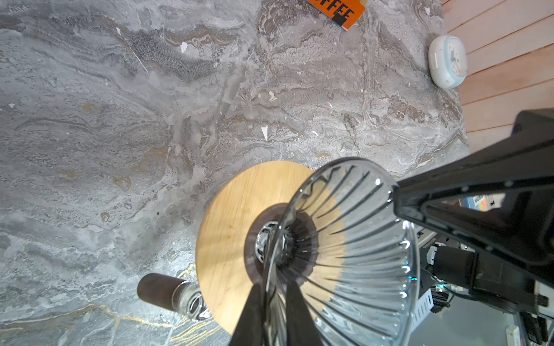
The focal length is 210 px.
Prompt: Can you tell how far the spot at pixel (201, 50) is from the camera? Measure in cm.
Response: 25.6 cm

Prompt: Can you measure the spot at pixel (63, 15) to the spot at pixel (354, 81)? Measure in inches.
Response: 14.9 in

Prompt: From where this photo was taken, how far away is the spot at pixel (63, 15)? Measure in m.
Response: 0.199 m

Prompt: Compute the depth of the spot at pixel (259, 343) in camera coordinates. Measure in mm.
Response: 64 mm

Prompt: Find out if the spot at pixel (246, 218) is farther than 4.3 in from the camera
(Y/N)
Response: Y

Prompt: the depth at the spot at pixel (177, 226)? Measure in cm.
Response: 23.6 cm

